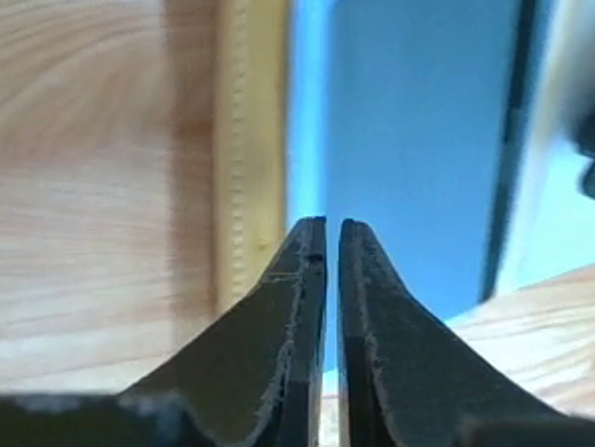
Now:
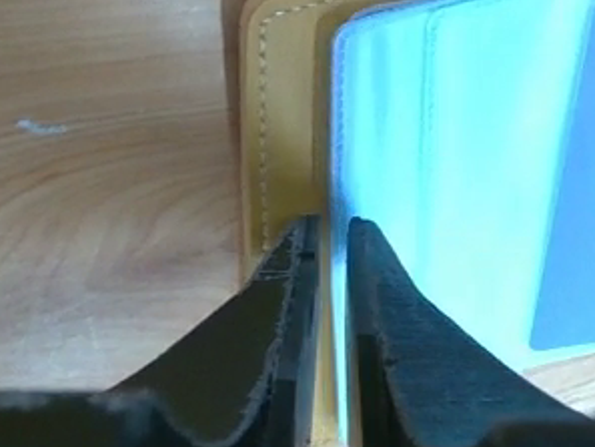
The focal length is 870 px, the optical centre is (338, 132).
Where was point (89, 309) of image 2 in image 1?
[134, 166]
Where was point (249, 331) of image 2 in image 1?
on the gripper
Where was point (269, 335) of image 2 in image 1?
on the gripper
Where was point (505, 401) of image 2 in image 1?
on the gripper
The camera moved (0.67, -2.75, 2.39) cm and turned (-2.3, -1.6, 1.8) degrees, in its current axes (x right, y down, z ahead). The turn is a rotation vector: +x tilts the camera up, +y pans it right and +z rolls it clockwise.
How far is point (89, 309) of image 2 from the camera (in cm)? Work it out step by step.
Match in image 1: (134, 166)
Lens distortion: small
Without the rotation = (134, 166) rotated by (2.3, 1.6, -1.8) degrees = (160, 137)
Shift in y = 137 - 309 = -172 px
Pixels from centre = 137 - 132 = 5 px
Depth = (focal length * move down - pixels from centre * move ahead) / shift = (870 * (-2.75) - 5 * 2.39) / (-172) = (-2392.5 - 11.95) / (-172) = -2404.45 / (-172) = 14.0 cm
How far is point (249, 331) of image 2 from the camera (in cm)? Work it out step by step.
Match in image 1: it moves with the camera, so can't triangulate
Depth ~ 9.4 cm
